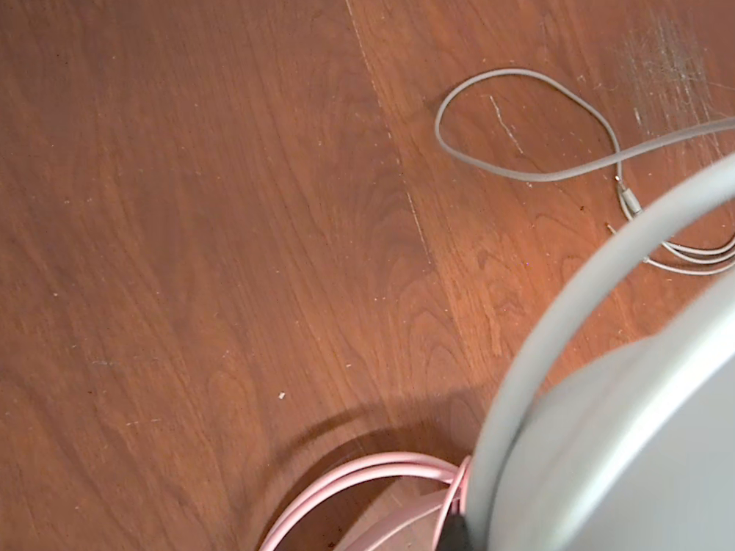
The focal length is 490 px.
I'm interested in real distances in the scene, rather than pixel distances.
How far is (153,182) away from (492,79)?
258mm

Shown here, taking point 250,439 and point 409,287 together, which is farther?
point 409,287

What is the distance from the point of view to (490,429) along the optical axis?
0.086 meters

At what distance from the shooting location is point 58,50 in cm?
35.0

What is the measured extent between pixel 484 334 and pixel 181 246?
21.1cm

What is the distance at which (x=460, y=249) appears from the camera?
37.4 centimetres

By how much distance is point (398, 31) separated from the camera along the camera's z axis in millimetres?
390

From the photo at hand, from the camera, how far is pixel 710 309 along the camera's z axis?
1.92 inches

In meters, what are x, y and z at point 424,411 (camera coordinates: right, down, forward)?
(0.044, 0.090, 0.356)

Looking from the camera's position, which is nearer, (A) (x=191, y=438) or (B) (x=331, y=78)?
(A) (x=191, y=438)

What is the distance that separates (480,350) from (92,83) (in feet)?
0.984

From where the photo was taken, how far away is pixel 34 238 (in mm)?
335

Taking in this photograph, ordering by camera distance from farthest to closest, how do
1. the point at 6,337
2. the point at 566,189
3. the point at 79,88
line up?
the point at 566,189 → the point at 79,88 → the point at 6,337

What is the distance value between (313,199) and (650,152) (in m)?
0.314

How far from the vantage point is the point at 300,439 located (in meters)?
0.342

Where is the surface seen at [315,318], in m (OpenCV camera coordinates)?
(-0.030, 0.027, 0.352)

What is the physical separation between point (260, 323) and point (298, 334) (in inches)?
0.96

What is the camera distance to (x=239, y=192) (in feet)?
1.166

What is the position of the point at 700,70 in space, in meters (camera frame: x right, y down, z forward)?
(0.345, -0.201, 0.443)

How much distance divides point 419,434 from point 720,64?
1.552 ft

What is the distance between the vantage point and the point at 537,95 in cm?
40.4

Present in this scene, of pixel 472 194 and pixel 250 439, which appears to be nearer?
pixel 250 439

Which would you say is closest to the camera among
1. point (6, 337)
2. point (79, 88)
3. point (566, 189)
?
point (6, 337)
